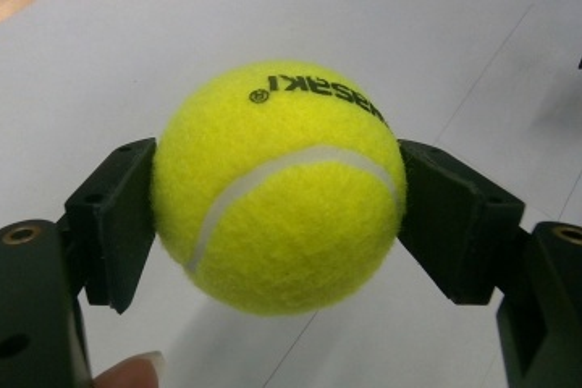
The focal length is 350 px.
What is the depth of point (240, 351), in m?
0.185
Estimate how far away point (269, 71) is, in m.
0.071
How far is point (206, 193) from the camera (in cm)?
6.5
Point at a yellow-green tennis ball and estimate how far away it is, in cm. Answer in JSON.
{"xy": [278, 183], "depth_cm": 6.1}
